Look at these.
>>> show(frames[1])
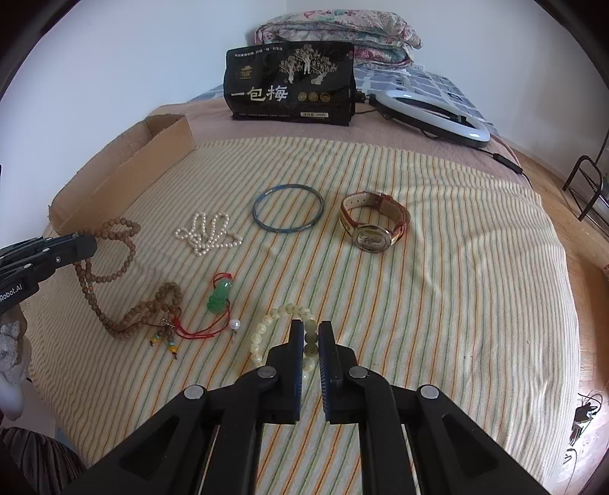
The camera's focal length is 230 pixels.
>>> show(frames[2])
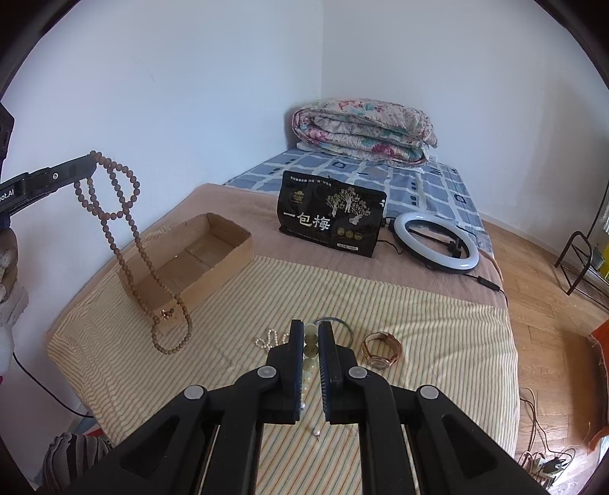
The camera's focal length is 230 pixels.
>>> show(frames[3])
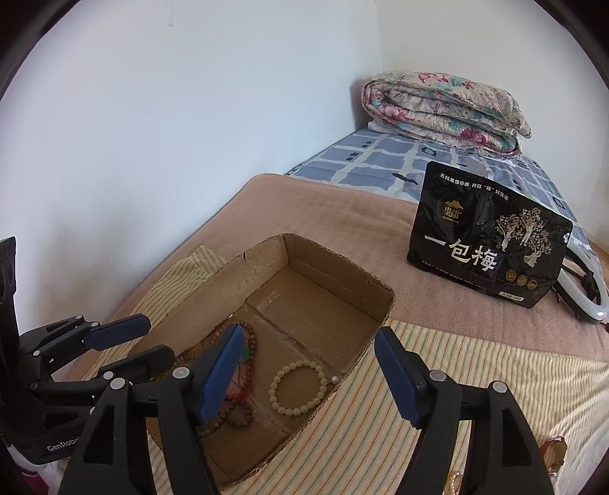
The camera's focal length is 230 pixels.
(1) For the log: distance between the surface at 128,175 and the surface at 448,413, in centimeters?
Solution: 44.6 centimeters
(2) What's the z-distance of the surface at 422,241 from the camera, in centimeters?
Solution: 28.6 centimeters
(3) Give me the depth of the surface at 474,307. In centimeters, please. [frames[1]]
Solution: 15.7 centimeters
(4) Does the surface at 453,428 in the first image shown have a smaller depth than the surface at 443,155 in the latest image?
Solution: yes
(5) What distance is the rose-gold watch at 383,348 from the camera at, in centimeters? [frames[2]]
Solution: 34.1 centimeters
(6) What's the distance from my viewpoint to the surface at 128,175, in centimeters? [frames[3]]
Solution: 27.8 centimeters
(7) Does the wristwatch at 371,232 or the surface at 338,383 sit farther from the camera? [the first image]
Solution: the wristwatch at 371,232
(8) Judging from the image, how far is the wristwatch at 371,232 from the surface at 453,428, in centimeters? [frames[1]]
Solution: 15.3 centimeters
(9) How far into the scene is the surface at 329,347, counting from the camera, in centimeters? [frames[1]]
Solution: 9.5 centimeters
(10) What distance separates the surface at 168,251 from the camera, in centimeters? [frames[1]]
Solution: 20.4 centimeters
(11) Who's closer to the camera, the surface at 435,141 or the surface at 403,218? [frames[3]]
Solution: the surface at 403,218
